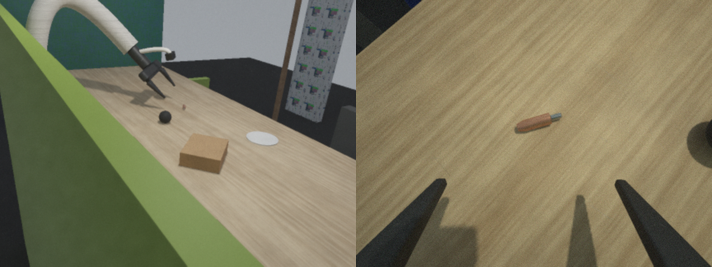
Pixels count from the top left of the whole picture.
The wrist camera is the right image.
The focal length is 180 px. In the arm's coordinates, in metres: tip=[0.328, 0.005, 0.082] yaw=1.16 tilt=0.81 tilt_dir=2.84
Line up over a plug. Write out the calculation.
Plug: pixel (537, 122)
Where the gripper would land, going straight down: (538, 181)
Error right in the picture ≈ 0.001 m
Error up in the picture ≈ 0.053 m
Picture right, in the arm's axes = (cos(yaw), sin(yaw)) = (cos(1.16), sin(1.16)) = (0.399, 0.917)
Picture up, in the arm's axes = (-sin(yaw), cos(yaw)) = (-0.917, 0.399)
Move = error right × picture right + error up × picture up = 0.001 × (0.399, 0.917) + 0.053 × (-0.917, 0.399) = (-0.048, 0.022) m
Target = tip + move = (0.328, 0.005) + (-0.048, 0.022) = (0.280, 0.027) m
Distance to move = √((-0.048)² + 0.022²) = 0.053 m
Lined up to begin with (within 0.02 m)? 0.053 ≥ 0.02, so no
